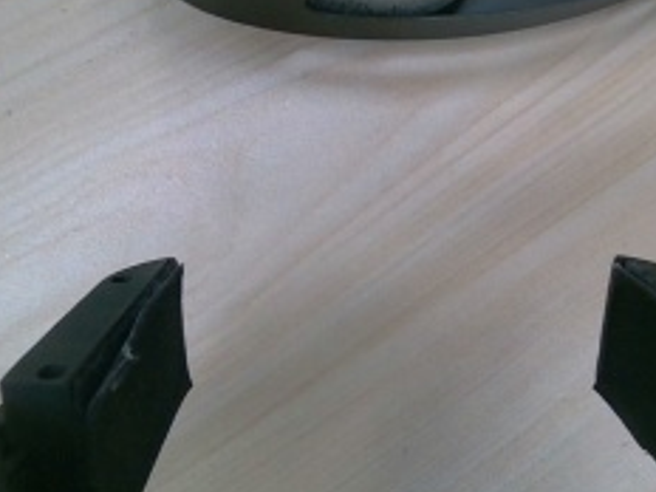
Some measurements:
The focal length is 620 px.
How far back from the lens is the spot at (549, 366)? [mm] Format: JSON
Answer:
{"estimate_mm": 174}
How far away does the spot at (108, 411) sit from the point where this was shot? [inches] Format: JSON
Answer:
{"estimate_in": 2.8}
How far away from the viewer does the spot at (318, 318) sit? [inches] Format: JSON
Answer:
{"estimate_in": 6.5}
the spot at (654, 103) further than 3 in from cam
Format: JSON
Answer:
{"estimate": true}
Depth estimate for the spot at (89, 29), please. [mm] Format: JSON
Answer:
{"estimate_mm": 159}
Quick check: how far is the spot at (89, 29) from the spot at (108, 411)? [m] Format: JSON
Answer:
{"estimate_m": 0.120}
